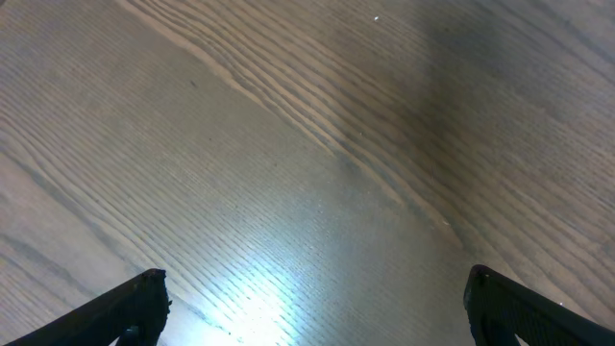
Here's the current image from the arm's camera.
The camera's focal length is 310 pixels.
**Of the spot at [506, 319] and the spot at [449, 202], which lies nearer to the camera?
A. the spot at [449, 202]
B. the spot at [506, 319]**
B. the spot at [506, 319]

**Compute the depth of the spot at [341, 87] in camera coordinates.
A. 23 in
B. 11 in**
B. 11 in

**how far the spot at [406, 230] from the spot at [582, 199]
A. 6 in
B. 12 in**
A. 6 in

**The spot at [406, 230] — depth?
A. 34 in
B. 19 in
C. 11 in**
C. 11 in

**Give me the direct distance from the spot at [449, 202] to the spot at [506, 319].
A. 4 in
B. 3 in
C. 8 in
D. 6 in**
C. 8 in

